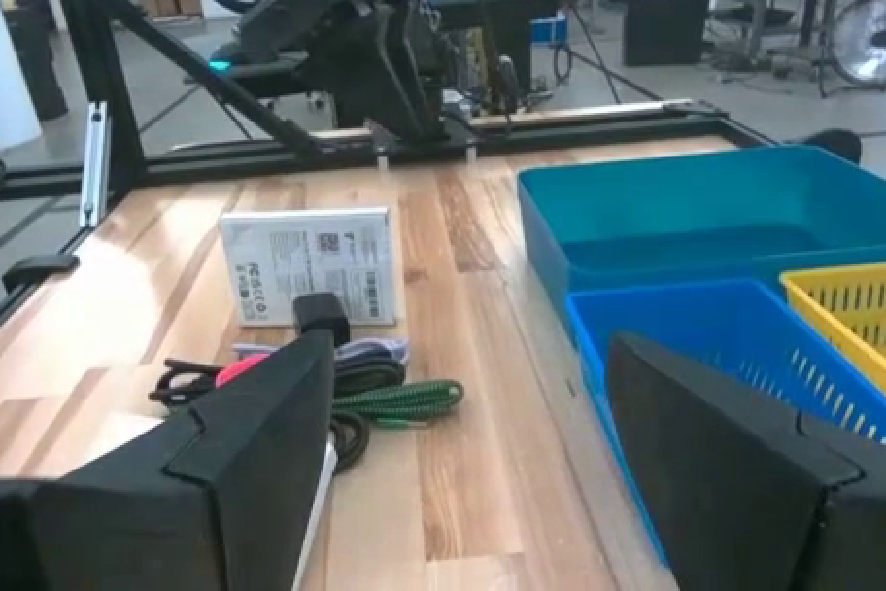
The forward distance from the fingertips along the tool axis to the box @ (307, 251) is 31.1 cm.
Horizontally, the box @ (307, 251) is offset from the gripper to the left.
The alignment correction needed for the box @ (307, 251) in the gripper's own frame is 8.5 cm to the left and 10.1 cm down.
